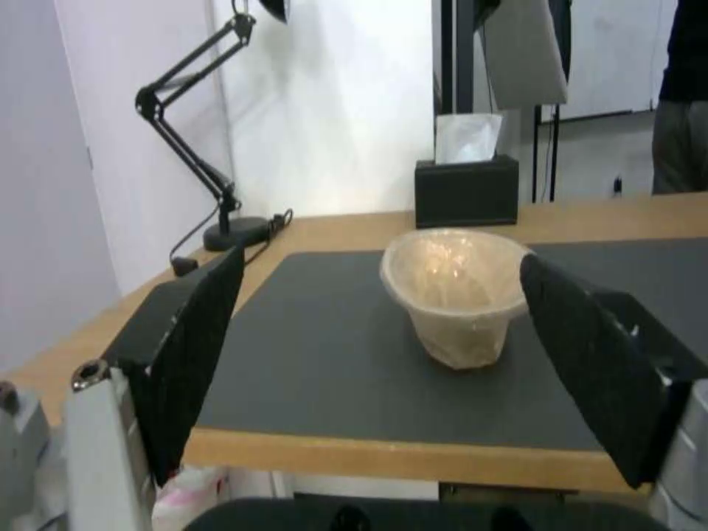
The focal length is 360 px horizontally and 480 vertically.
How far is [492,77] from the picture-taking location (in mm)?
1983

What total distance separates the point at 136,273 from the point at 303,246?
24.38 inches

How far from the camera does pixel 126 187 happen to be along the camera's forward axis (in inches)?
38.43

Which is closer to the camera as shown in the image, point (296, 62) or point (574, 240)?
point (574, 240)

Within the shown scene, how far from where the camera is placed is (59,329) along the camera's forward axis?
865mm

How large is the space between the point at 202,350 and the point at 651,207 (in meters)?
0.844

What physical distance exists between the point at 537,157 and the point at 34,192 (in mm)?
2777

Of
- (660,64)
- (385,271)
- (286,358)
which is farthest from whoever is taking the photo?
(660,64)

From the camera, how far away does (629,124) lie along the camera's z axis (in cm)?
249.1

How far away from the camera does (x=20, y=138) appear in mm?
787

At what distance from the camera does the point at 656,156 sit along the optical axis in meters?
1.125

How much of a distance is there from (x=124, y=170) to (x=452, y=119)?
0.860m

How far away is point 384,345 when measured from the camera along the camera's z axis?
0.388 m

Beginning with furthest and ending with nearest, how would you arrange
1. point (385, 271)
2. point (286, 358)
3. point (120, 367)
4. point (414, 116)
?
1. point (414, 116)
2. point (286, 358)
3. point (385, 271)
4. point (120, 367)

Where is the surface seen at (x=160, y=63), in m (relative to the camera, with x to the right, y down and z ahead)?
(-0.483, -0.383, 0.889)

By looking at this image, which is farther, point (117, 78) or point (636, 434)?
point (117, 78)

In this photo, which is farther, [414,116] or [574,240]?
[414,116]

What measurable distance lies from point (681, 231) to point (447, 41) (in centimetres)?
73.6

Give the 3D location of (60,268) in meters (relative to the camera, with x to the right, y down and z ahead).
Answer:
(-0.718, 0.001, 0.867)

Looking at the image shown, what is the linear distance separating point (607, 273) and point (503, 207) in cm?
24.4

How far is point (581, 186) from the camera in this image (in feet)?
8.731

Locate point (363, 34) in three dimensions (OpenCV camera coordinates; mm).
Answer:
(25, -400, 816)

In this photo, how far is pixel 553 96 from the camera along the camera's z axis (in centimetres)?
168.9
